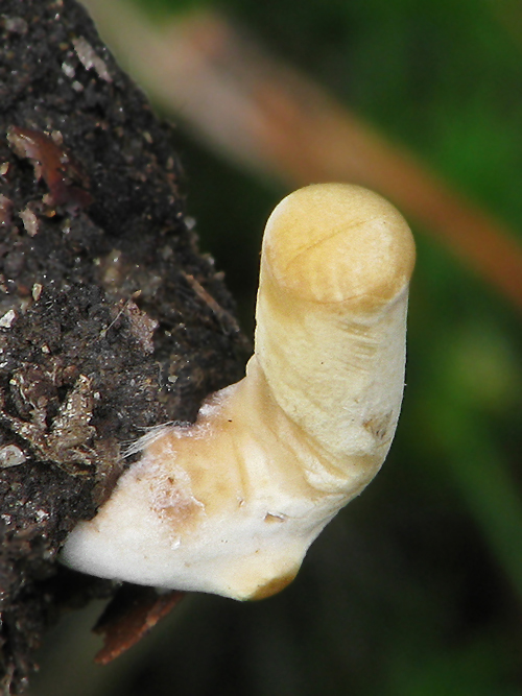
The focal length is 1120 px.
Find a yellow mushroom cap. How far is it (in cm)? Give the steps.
Location: (338, 246)
Edge pixels: (265, 231), (413, 262)
Apparent size = √((413 - 265)² + (262 - 231)²) = 151 px
True size ≈ 1.3 cm
Distance from the camera = focal length × true size / apparent size = 1120 × 1.3 / 151 = 9.6 cm
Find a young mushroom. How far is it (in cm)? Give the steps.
Location: (276, 412)
Edge pixels: (169, 584), (398, 215)
Apparent size = √((398 - 169)² + (584 - 215)²) = 434 px
True size ≈ 4.2 cm
Distance from the camera = focal length × true size / apparent size = 1120 × 4.2 / 434 = 10.8 cm
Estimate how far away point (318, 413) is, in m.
0.105
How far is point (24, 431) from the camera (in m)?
0.106
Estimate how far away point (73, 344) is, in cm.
10.9
